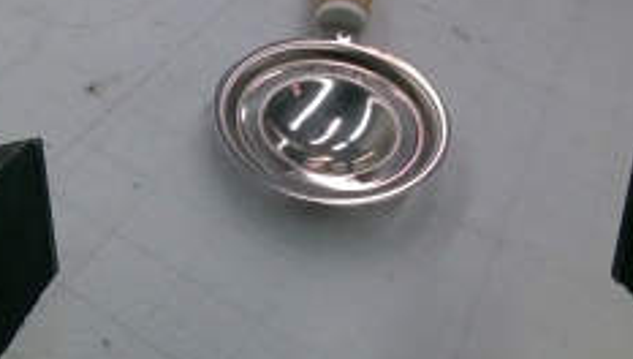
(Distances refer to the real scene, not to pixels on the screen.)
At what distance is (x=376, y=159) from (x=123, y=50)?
98 millimetres

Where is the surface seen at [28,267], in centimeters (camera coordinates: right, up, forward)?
(-4.2, -1.3, 8.4)

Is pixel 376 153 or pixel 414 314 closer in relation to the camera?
pixel 414 314

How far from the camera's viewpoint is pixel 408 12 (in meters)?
0.25

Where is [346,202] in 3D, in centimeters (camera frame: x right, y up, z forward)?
(0.8, -0.6, 16.7)

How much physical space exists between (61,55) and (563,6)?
22.2cm

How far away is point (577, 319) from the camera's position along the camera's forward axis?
0.17 m

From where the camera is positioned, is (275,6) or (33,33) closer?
(33,33)

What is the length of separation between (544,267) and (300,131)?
8.1 centimetres

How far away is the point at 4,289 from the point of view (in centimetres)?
7.8

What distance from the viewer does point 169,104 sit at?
190 millimetres

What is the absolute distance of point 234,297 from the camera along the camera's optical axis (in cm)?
15.0

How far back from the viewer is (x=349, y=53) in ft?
0.68

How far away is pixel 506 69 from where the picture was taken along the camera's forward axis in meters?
0.24

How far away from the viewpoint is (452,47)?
24.0cm

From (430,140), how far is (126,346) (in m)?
0.11

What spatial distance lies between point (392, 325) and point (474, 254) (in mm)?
36

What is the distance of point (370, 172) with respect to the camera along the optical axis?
0.18 metres

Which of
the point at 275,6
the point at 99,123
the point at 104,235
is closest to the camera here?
the point at 104,235

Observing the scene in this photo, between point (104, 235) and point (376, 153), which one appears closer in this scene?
point (104, 235)

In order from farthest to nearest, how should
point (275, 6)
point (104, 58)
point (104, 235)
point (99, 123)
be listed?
point (275, 6) > point (104, 58) > point (99, 123) > point (104, 235)

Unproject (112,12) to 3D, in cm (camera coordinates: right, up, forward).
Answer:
(-7.9, 6.4, 21.7)

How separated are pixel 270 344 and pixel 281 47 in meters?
0.10
